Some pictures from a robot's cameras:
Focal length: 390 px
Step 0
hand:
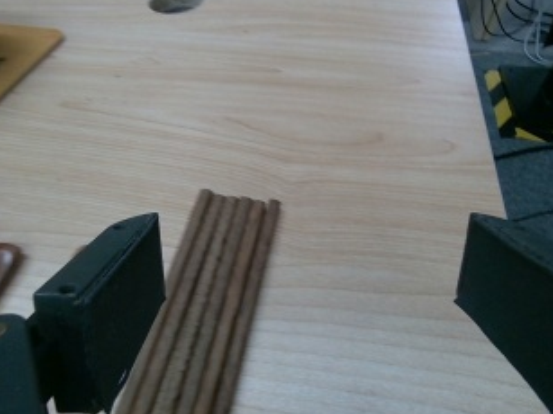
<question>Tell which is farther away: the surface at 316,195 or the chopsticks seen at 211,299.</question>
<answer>The surface at 316,195.</answer>
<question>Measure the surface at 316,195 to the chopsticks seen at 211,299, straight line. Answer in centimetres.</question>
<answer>8.0 cm.</answer>
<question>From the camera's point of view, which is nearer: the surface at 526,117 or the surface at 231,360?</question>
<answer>The surface at 231,360.</answer>
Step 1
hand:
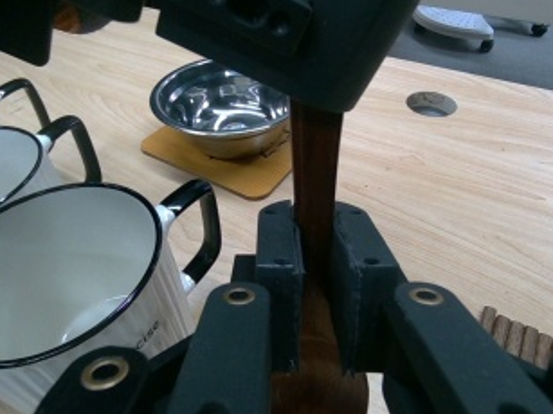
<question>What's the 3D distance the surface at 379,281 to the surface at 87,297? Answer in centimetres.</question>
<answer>18.4 cm.</answer>
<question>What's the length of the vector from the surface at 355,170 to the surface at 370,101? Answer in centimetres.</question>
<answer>11.4 cm.</answer>
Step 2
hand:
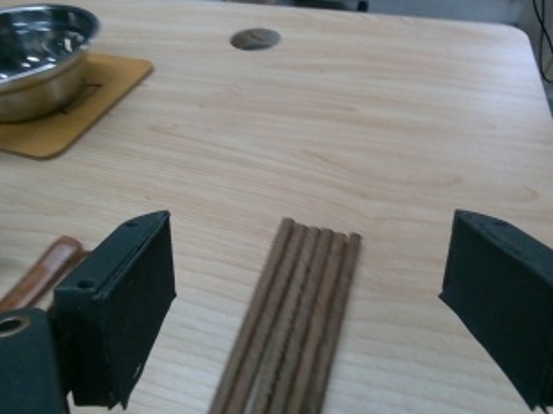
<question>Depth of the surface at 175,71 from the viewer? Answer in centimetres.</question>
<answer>34.3 cm.</answer>
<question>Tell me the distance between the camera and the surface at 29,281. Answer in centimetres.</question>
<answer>19.3 cm.</answer>
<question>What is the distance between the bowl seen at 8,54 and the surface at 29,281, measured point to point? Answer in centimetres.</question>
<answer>23.2 cm.</answer>
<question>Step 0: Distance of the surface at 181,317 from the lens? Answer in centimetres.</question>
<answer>16.5 cm.</answer>
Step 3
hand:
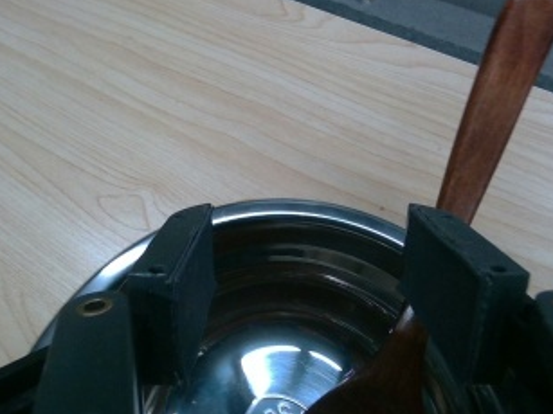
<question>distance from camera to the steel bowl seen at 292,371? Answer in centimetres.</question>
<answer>11.6 cm.</answer>
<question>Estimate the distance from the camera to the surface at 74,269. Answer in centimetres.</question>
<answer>16.2 cm.</answer>
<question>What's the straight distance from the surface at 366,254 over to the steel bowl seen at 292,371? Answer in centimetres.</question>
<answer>4.2 cm.</answer>
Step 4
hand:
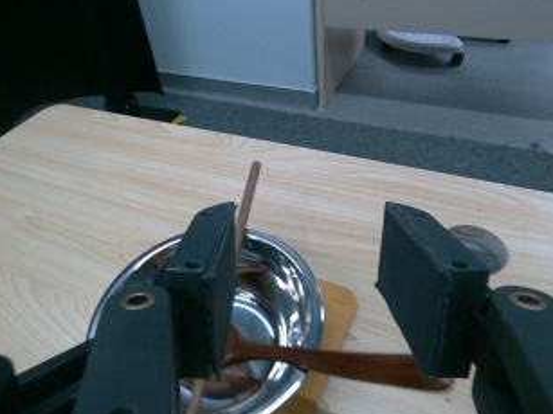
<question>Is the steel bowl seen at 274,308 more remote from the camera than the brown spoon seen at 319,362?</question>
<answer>Yep.</answer>
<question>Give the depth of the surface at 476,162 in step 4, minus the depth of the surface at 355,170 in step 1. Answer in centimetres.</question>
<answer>93.5 cm.</answer>
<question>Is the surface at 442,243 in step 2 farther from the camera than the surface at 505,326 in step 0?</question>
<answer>Yep.</answer>
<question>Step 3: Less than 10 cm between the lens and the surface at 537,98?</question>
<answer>Nope.</answer>
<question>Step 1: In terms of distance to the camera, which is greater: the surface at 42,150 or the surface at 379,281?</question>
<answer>The surface at 42,150.</answer>
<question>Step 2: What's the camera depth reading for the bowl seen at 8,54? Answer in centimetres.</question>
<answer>32.3 cm.</answer>
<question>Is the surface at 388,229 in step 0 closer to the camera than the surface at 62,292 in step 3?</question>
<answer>Nope.</answer>
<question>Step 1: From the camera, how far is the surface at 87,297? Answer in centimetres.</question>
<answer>20.8 cm.</answer>
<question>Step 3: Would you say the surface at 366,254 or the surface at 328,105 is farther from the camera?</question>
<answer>The surface at 328,105.</answer>
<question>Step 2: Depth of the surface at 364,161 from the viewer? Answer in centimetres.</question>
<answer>25.3 cm.</answer>
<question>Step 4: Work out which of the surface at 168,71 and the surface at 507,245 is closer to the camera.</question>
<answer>The surface at 507,245.</answer>
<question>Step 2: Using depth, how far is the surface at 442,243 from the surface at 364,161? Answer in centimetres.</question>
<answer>7.5 cm.</answer>
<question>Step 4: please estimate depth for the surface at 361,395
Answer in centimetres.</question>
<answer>23.1 cm.</answer>
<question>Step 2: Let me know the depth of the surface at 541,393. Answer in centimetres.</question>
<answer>6.8 cm.</answer>
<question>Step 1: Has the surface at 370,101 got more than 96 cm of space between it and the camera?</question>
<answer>Nope.</answer>
